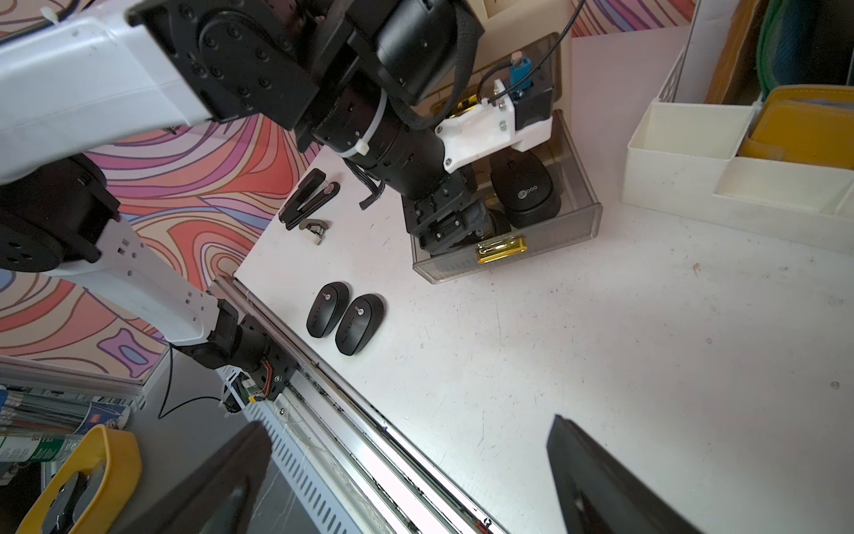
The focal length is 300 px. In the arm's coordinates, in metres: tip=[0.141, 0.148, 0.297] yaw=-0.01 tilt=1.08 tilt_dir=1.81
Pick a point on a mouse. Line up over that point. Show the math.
Mouse: pixel (363, 316)
Where the gripper would land: (525, 458)
Offset right in the picture ~ -0.207 m
Offset up in the picture ~ 0.177 m
Picture right, in the arm's axes = (cos(yaw), sin(yaw)) = (cos(-0.01), sin(-0.01)) = (1.000, -0.010)
Picture up, in the arm's axes = (-sin(yaw), cos(yaw)) = (0.010, 1.000)
Move = offset right * picture right + offset up * picture up = -0.207 * (1.000, -0.010) + 0.177 * (0.010, 1.000) = (-0.205, 0.179) m
New position = tip + move = (0.141, 0.148) + (-0.205, 0.179) = (-0.064, 0.327) m
Distance to move = sqrt((-0.205)**2 + 0.179**2) = 0.272 m
Lined up before moving (within 0.02 m)? 0.272 >= 0.02, so no
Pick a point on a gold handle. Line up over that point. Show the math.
Gold handle: pixel (493, 251)
Where the gripper would land: (525, 458)
Offset right in the picture ~ 0.009 m, after correcting for the viewing angle (in raw pixels, the point is left of the landing spot)
Offset up in the picture ~ 0.193 m
Picture right, in the arm's axes = (cos(yaw), sin(yaw)) = (cos(-0.01), sin(-0.01)) = (1.000, -0.010)
Picture up, in the arm's axes = (-sin(yaw), cos(yaw)) = (0.010, 1.000)
Move = offset right * picture right + offset up * picture up = 0.009 * (1.000, -0.010) + 0.193 * (0.010, 1.000) = (0.011, 0.193) m
New position = tip + move = (0.141, 0.148) + (0.011, 0.193) = (0.152, 0.341) m
Distance to move = sqrt(0.011**2 + 0.193**2) = 0.193 m
Lined up before moving (within 0.02 m)? 0.193 >= 0.02, so no
